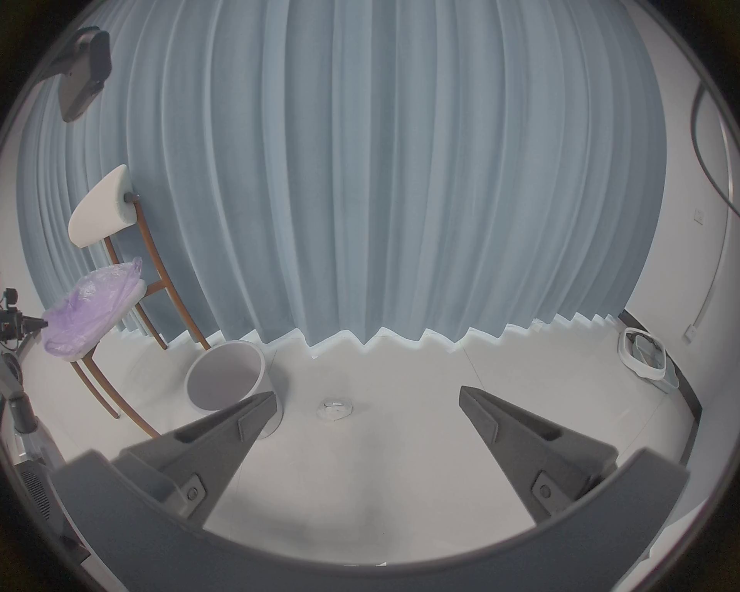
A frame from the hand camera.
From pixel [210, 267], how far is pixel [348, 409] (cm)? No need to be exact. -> approximately 67 cm
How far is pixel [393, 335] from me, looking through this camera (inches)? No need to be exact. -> approximately 33 in
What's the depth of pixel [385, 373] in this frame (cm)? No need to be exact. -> approximately 67 cm
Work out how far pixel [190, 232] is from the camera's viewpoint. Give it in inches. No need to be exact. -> approximately 19 in
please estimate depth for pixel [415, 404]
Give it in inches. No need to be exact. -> approximately 23 in
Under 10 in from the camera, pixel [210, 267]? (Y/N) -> N
